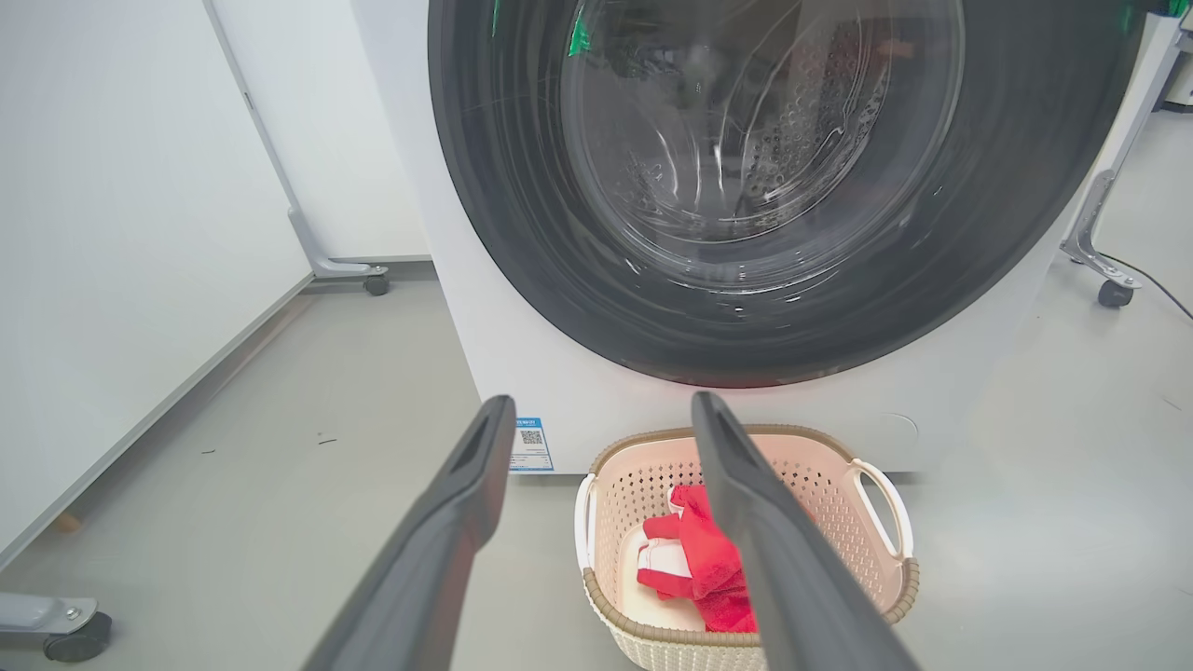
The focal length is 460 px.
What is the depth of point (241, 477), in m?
0.674
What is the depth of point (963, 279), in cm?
34.8
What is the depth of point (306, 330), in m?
1.007
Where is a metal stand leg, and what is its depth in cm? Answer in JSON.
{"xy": [1100, 260], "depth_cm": 89.7}
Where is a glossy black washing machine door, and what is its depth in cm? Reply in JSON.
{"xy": [522, 232], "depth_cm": 38.2}
